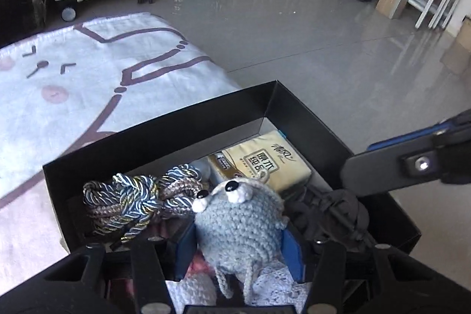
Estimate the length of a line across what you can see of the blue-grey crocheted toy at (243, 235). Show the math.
Actual size ~ 4.9 cm
Edges: (231, 180), (253, 279)
Apparent size = sqrt((253 - 231)**2 + (279 - 180)**2) = 101 px
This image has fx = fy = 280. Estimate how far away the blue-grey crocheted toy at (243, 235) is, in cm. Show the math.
Depth = focal length * actual size / apparent size = 280 * 4.9 / 101 = 13.6 cm
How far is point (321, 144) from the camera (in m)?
0.222
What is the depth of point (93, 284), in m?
0.068
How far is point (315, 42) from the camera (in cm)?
83.0
